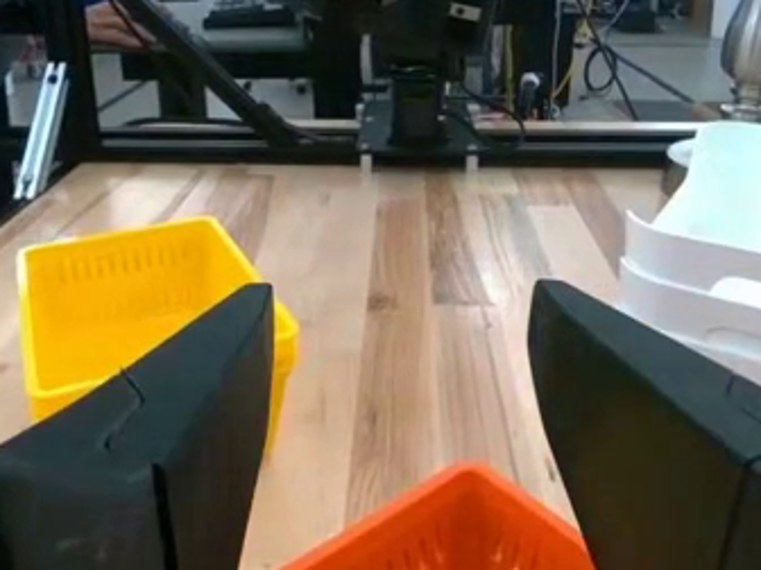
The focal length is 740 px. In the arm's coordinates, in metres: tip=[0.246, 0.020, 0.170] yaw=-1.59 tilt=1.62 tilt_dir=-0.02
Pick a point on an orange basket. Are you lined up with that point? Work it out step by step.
Orange basket: at (465, 537)
Spot straight below the gripper: below the picture
Error right in the picture ≈ 0.032 m
Error up in the picture ≈ 0.105 m
Picture right, in the arm's axes = (cos(yaw), sin(yaw)) = (cos(-1.59), sin(-1.59)) = (-0.019, -1.000)
Picture up, in the arm's axes = (-sin(yaw), cos(yaw)) = (1.000, -0.019)
Move = error right × picture right + error up × picture up = 0.032 × (-0.019, -1.000) + 0.105 × (1.000, -0.019) = (0.104, -0.034) m
Goal = tip + move = (0.246, 0.020) + (0.104, -0.034) = (0.350, -0.014) m
Distance to move = √(0.104² + (-0.034)²) = 0.109 m
Lined up (within 0.02 m)? 0.109 ≥ 0.02, so no
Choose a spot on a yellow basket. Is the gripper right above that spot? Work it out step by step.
Yellow basket: at (123, 286)
Spot straight below the gripper: below the picture
Error right in the picture ≈ -0.140 m
Error up in the picture ≈ 0.303 m
Picture right, in the arm's axes = (cos(yaw), sin(yaw)) = (cos(-1.59), sin(-1.59)) = (-0.019, -1.000)
Picture up, in the arm's axes = (-sin(yaw), cos(yaw)) = (1.000, -0.019)
Move = error right × picture right + error up × picture up = -0.140 × (-0.019, -1.000) + 0.303 × (1.000, -0.019) = (0.306, 0.134) m
Goal = tip + move = (0.246, 0.020) + (0.306, 0.134) = (0.552, 0.154) m
Distance to move = √(0.306² + 0.134²) = 0.334 m
Lined up (within 0.02 m)? 0.334 ≥ 0.02, so no
